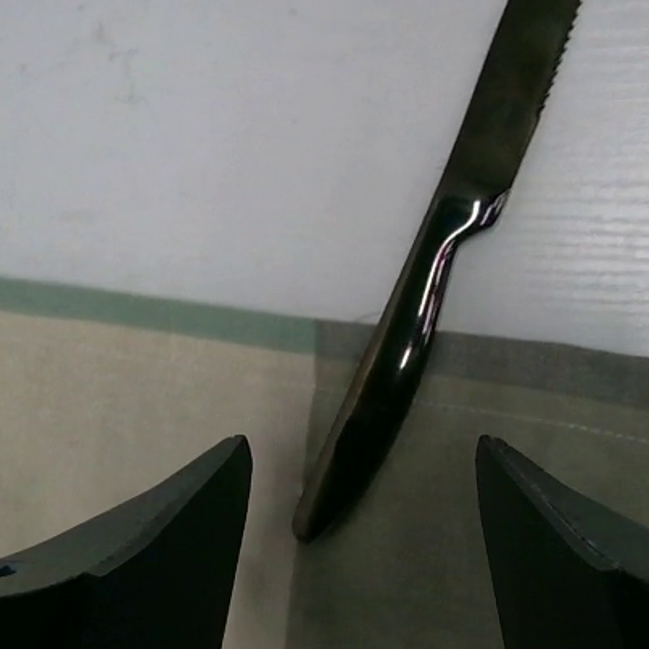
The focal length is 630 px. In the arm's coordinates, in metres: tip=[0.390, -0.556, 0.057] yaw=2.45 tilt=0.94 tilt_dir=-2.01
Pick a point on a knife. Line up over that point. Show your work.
Knife: pixel (533, 29)
Going straight down, the gripper lands at: (395, 441)
Offset right in the picture ≈ 0.039 m
Offset up in the picture ≈ 0.109 m
Picture right, in the arm's axes = (cos(yaw), sin(yaw)) = (cos(2.45), sin(2.45)) = (-0.770, 0.638)
Picture up, in the arm's axes = (-sin(yaw), cos(yaw)) = (-0.638, -0.770)
Move = offset right × picture right + offset up × picture up = 0.039 × (-0.770, 0.638) + 0.109 × (-0.638, -0.770) = (-0.100, -0.059) m
New position = tip + move = (0.390, -0.556) + (-0.100, -0.059) = (0.290, -0.615) m
Length of the move = √((-0.100)² + (-0.059)²) = 0.116 m
Lined up before moving (within 0.02 m)? 0.116 ≥ 0.02, so no
